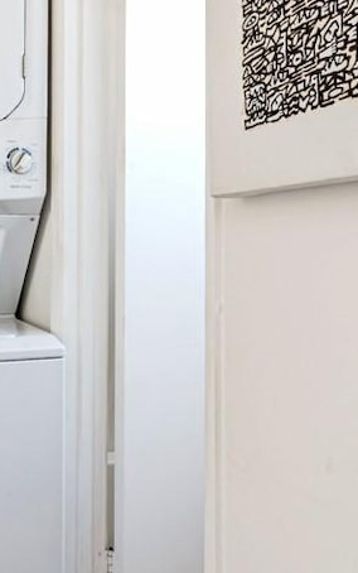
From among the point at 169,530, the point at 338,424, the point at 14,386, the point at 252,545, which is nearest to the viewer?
the point at 338,424

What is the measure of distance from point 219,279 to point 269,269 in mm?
130

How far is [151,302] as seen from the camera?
1.93m

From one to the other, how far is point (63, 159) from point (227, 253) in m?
0.94

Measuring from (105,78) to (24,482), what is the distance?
1102 mm

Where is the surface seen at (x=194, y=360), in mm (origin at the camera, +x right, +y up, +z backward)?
(40, -213, -2017)

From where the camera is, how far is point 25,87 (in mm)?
1857

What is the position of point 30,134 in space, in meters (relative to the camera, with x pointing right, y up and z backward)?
(-0.41, 0.42, -1.87)

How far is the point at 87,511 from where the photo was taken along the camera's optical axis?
6.29 ft

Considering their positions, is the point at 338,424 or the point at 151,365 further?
the point at 151,365

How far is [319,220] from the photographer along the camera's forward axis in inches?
33.9

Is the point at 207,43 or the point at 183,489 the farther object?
the point at 183,489

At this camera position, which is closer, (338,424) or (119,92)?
(338,424)

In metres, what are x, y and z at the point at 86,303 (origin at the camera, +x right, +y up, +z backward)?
(-0.26, -0.05, -1.89)

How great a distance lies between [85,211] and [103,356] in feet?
1.35

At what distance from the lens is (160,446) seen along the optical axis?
77.4 inches

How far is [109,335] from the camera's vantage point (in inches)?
77.1

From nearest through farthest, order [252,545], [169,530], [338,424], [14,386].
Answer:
[338,424]
[252,545]
[14,386]
[169,530]

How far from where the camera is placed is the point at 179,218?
197 centimetres

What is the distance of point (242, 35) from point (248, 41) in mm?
20

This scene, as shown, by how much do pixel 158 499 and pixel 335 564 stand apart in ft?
3.88

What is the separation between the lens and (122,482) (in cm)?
191

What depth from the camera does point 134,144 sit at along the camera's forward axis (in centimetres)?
188
